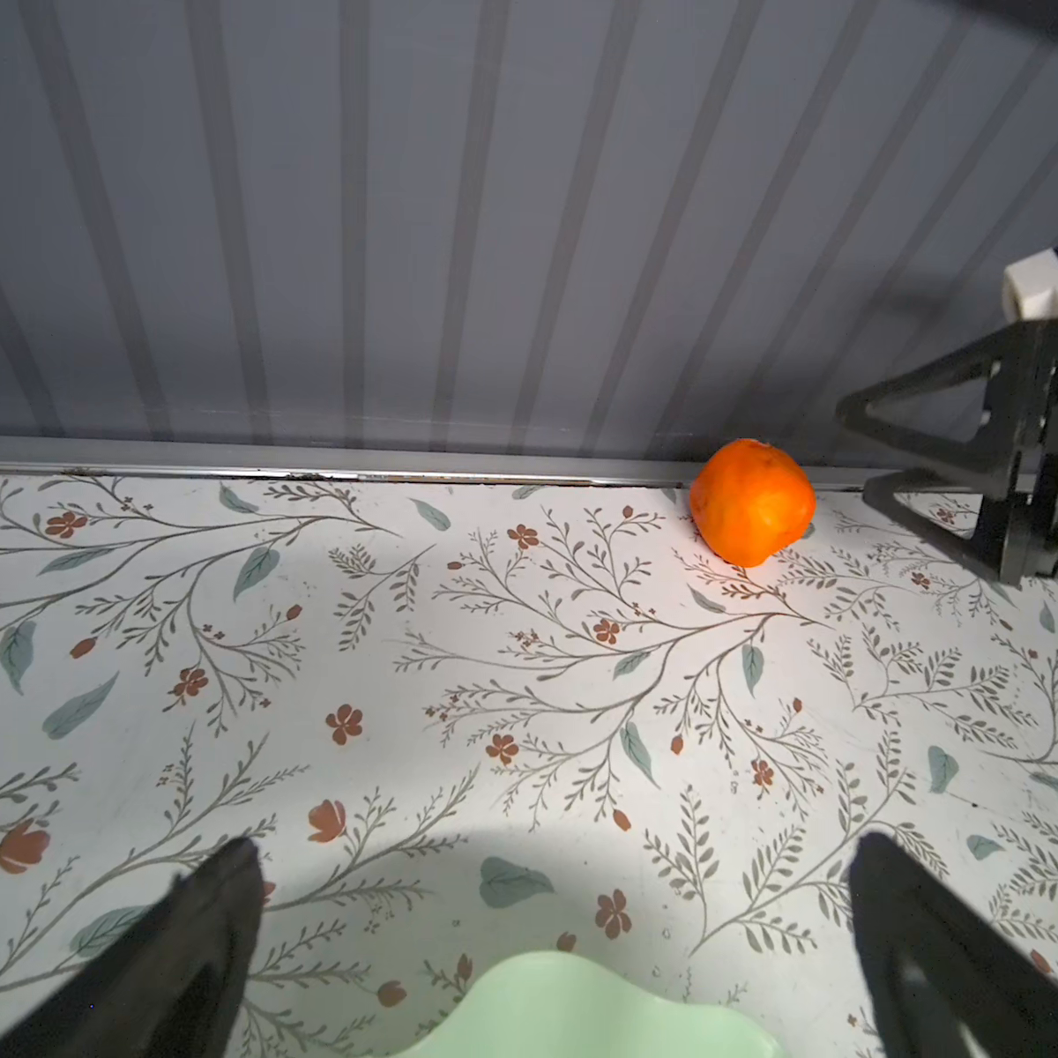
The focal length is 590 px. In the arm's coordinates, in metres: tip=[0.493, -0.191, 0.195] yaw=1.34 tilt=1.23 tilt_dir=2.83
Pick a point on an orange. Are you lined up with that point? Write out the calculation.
Orange: at (750, 497)
Spot straight below the gripper: (459, 992)
Error right in the picture ≈ 0.152 m
Error up in the picture ≈ 0.230 m
Picture right, in the arm's axes = (cos(yaw), sin(yaw)) = (cos(1.34), sin(1.34)) = (0.229, 0.973)
Picture up, in the arm's axes = (-sin(yaw), cos(yaw)) = (-0.973, 0.229)
Move = error right · picture right + error up · picture up = 0.152 · (0.229, 0.973) + 0.230 · (-0.973, 0.229) = (-0.189, 0.201) m
New position = tip + move = (0.493, -0.191) + (-0.189, 0.201) = (0.304, 0.010) m
Length of the move = √((-0.189)² + 0.201²) = 0.276 m
Lined up (within 0.02 m)? 0.276 ≥ 0.02, so no
